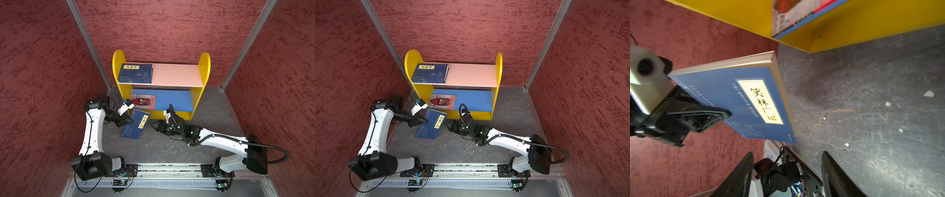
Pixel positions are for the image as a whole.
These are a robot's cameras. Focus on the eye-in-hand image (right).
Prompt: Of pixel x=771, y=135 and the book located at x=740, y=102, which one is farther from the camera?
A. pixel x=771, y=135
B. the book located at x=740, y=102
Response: A

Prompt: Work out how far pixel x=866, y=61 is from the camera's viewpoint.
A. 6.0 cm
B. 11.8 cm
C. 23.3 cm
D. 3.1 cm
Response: C

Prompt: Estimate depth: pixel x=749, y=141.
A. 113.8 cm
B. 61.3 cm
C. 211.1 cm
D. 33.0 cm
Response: B

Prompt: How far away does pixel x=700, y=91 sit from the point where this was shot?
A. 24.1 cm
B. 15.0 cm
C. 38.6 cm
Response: B

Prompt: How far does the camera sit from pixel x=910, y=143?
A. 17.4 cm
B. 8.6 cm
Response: A

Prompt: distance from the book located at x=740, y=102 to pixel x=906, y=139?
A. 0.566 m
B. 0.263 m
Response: B

